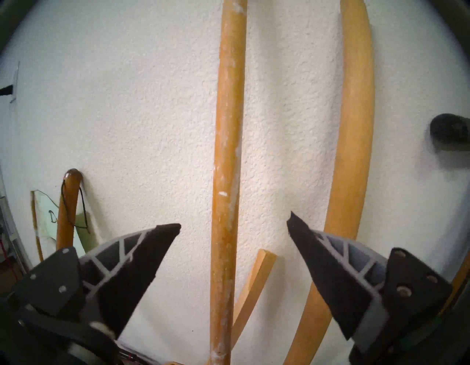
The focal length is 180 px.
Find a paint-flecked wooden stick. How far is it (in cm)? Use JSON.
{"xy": [229, 115], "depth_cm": 14.5}
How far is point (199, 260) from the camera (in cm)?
28.9
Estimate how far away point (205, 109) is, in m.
0.219
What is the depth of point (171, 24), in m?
0.196
